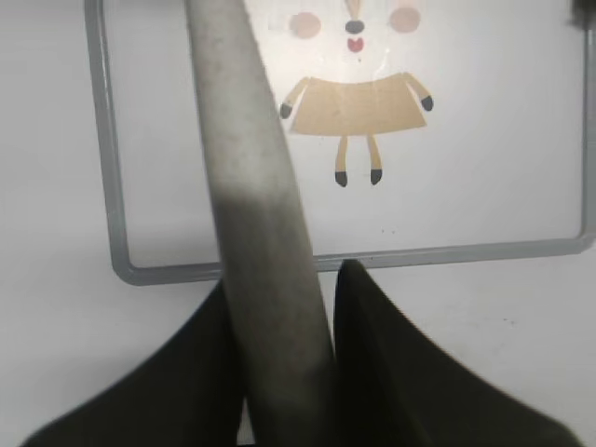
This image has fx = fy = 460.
How far away does the spot at (320, 253) sit from the point where this was shot, in centimeters? Roughly is fine. 21 centimeters
If I drew a straight line from the spot at (47, 88) to the spot at (323, 168), how long would it be, in centimeters? Roughly is fine. 12 centimeters
Which object, the spot at (47, 88) or the spot at (439, 379), has more distance to the camera? the spot at (47, 88)
Could you work out the distance between the spot at (320, 253) and the spot at (363, 256), in centimeters? Roughly is fine. 2 centimeters
